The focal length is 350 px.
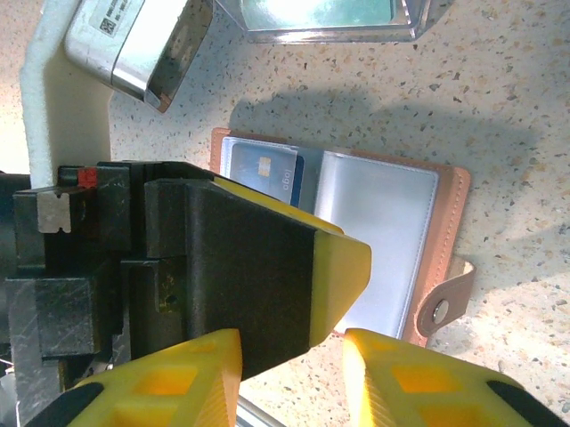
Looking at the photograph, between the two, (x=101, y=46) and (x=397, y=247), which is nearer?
(x=101, y=46)

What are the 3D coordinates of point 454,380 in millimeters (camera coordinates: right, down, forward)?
(31, 30, 64)

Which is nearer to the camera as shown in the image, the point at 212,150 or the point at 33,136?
the point at 33,136

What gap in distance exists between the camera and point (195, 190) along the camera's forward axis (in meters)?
0.09

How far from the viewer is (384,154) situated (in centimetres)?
17.5

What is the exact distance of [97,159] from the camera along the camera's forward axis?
0.11m

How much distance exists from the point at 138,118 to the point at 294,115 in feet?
0.50

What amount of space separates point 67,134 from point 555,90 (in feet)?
0.57

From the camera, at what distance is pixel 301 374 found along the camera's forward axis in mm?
227

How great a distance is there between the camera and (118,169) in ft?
0.30

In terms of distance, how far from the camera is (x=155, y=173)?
10.5 centimetres

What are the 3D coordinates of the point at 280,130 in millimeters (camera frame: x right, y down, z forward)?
(-3, -52, 210)

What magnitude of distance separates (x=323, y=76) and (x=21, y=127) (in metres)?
0.42

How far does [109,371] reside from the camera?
0.07 metres

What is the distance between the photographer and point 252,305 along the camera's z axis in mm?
94

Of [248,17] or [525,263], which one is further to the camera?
[248,17]

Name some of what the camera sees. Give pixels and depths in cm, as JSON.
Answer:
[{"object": "blue credit card", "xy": [267, 173], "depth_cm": 20.5}, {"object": "open card holder", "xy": [374, 222], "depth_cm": 17.6}]

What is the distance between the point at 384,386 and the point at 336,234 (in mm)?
47
